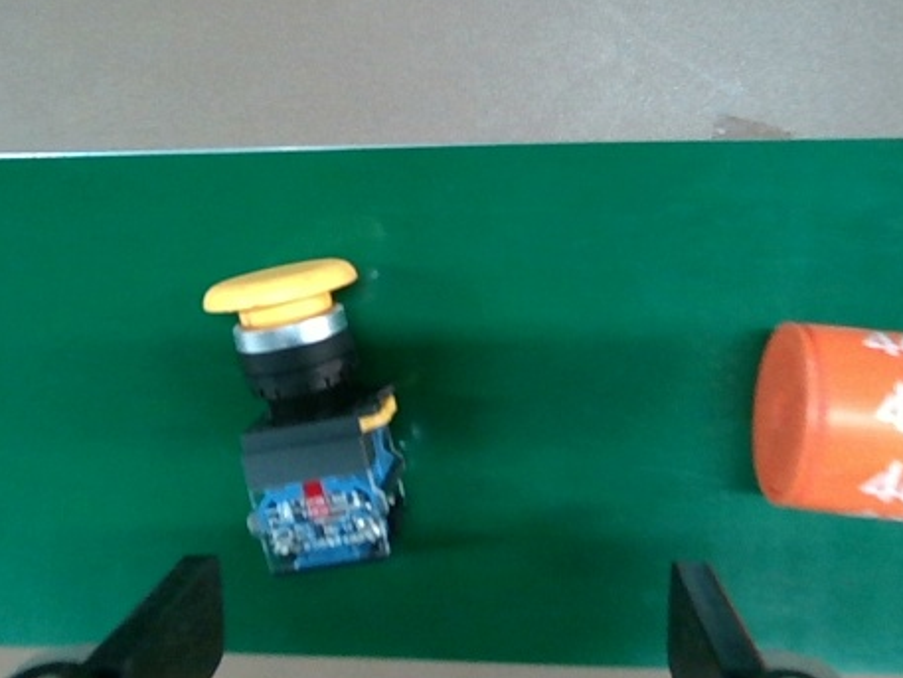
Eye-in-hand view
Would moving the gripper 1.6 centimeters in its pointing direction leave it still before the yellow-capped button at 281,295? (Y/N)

Y.

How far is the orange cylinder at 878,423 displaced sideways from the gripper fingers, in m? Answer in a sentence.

The side offset from the fingertips to the orange cylinder at 878,423 works out to 0.093 meters right.

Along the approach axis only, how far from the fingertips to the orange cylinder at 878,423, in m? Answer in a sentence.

Looking down the gripper's axis, the fingertips are behind the orange cylinder at 878,423 by 0.005 meters.

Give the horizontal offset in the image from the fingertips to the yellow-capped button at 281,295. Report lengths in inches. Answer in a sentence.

Relative to the jaws, the side-to-side position of the yellow-capped button at 281,295 is 1.7 inches left.

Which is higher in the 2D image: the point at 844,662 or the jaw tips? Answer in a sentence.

In the 2D image, the jaw tips appear higher than the point at 844,662.

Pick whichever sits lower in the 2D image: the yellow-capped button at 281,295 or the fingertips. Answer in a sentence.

The fingertips are lower in the 2D image.

